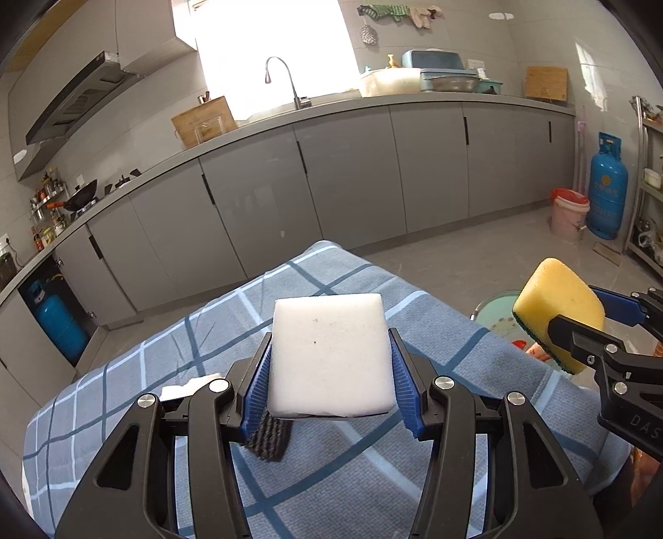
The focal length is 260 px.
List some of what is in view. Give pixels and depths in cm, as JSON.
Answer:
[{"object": "blue checked tablecloth", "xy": [373, 477], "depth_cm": 15.6}, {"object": "white foam block", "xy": [331, 352], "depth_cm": 10.5}]

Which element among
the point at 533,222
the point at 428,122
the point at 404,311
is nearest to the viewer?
the point at 404,311

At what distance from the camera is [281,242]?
1.19 m

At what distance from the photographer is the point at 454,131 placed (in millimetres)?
997

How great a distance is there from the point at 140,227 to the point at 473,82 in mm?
1868

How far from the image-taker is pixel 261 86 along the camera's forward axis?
3.975 ft

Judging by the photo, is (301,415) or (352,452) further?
(352,452)

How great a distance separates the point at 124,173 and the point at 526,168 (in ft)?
8.78

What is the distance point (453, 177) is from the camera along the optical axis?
1130mm

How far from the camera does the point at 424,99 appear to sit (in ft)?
2.93

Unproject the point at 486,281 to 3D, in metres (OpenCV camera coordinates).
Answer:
(0.686, 0.042, 0.960)

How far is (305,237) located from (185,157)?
673mm

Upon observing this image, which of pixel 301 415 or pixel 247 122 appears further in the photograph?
pixel 247 122

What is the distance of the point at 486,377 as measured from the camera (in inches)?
7.79

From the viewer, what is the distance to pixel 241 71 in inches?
44.70

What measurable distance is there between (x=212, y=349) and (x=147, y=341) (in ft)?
0.54

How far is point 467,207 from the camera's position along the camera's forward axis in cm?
123.6

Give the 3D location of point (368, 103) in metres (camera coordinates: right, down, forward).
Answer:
(0.165, -0.703, 0.890)
